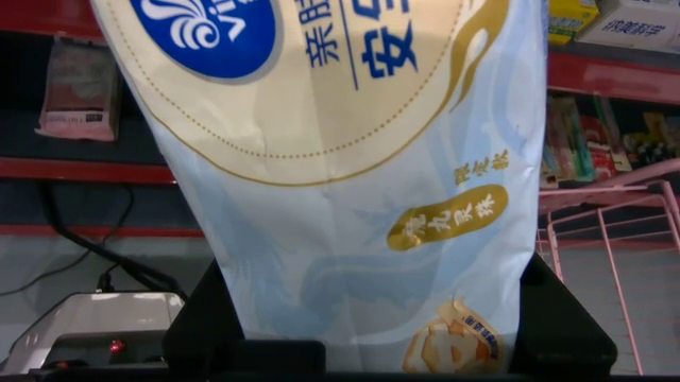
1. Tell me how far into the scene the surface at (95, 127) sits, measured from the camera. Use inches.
25.4 inches
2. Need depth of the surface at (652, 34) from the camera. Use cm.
36.7 centimetres
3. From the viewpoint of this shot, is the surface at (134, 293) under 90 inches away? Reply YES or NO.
YES
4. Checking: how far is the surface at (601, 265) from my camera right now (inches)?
53.0 inches
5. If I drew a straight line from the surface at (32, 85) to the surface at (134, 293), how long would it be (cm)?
56.4 centimetres
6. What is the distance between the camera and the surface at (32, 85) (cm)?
66.2 centimetres
